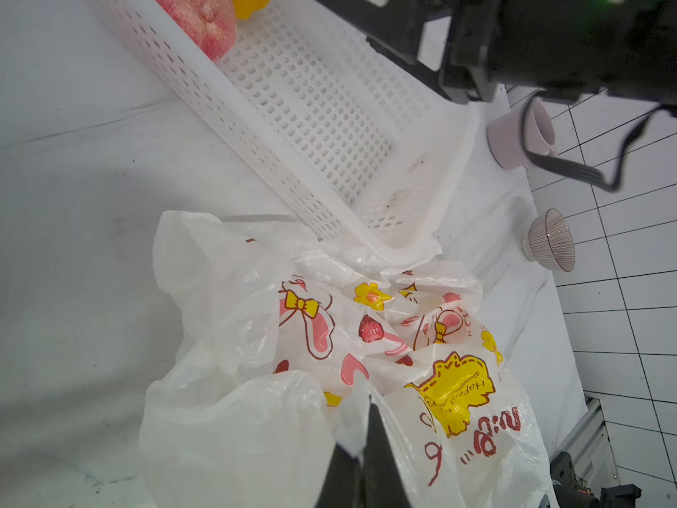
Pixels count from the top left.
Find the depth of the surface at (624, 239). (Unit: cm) 53.4
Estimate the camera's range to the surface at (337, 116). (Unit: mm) 350
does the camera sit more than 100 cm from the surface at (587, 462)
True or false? False.
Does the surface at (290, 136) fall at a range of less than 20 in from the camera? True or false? True.
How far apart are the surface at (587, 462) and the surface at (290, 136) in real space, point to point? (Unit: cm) 72.0
